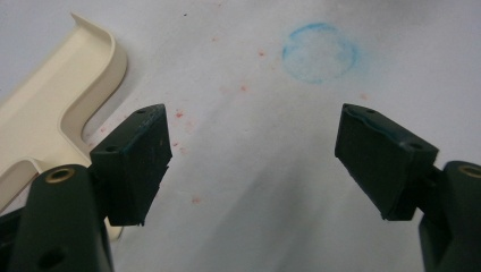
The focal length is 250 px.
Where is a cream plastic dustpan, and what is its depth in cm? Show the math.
Pixel: (47, 110)
Edges: (25, 186), (88, 21)
Size in the image = sqrt((88 - 25)^2 + (186 - 21)^2) = 177 px
True size: about 13.9 cm
Depth = focal length * true size / size in the image = 250 * 13.9 / 177 = 19.6 cm
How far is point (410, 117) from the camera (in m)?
0.127
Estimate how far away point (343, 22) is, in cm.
16.2
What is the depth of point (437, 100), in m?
0.127
